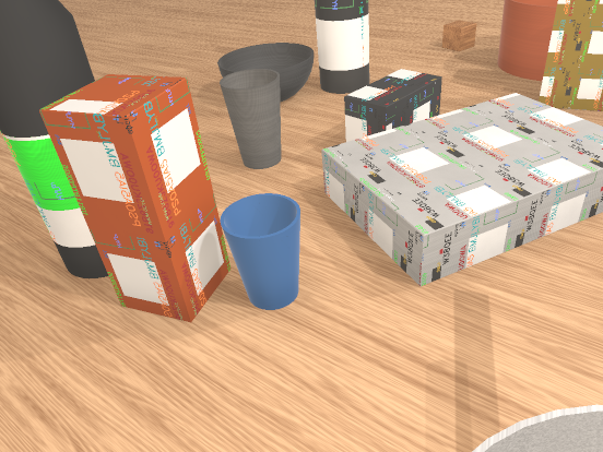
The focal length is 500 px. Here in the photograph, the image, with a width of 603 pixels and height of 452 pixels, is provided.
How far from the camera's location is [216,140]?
747mm

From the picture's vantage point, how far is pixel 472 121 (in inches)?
22.93

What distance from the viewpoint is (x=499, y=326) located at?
399 millimetres

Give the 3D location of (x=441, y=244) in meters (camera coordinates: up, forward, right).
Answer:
(-0.016, 0.428, 0.122)

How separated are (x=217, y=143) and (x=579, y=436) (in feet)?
2.016

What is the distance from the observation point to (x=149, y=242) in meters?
0.392

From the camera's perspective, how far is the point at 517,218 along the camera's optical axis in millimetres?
455

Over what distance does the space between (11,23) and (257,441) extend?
351mm

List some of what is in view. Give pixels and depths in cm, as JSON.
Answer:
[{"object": "box", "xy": [391, 103], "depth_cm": 59.5}, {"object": "bowl", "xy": [273, 60], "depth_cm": 91.2}, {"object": "cup", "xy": [268, 253], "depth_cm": 39.4}, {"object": "cube", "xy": [459, 35], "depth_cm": 97.0}]

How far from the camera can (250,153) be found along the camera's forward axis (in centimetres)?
64.5

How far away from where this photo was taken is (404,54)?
100.6 centimetres

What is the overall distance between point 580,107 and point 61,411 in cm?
74.5

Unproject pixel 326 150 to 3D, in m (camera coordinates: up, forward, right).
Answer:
(0.085, 0.557, 0.028)

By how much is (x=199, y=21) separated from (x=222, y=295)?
1184 mm

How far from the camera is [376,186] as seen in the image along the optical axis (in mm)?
483
